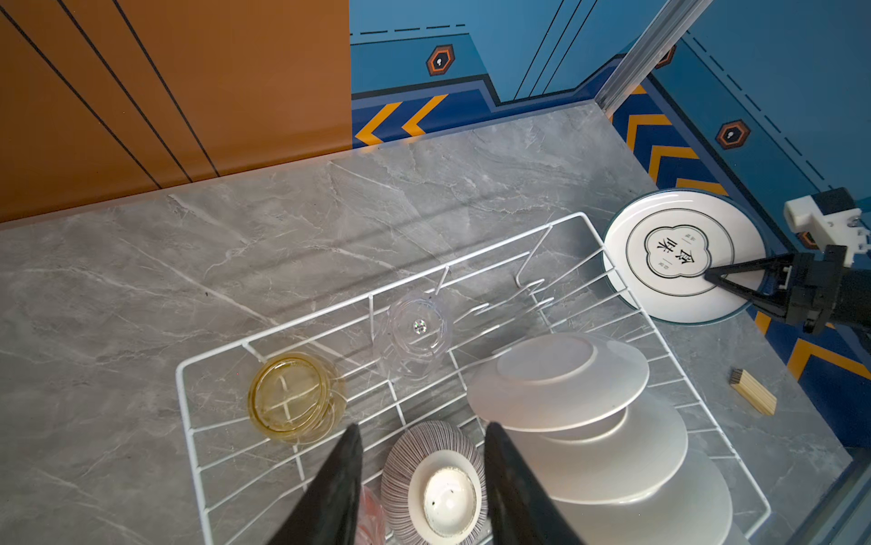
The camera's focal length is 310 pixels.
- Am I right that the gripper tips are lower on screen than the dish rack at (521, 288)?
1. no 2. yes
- 2
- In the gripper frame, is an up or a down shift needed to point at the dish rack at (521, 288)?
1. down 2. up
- 1
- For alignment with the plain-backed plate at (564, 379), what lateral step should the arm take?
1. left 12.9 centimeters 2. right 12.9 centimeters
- 2
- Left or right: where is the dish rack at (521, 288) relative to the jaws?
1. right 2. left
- 1
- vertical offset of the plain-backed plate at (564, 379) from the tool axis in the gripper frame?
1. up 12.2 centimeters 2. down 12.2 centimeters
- 2
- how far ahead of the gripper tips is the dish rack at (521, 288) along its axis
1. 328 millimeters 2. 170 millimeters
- 1
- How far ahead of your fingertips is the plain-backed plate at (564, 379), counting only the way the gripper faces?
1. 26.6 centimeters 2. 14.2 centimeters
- 2
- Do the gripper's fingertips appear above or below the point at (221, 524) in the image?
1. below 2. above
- 2
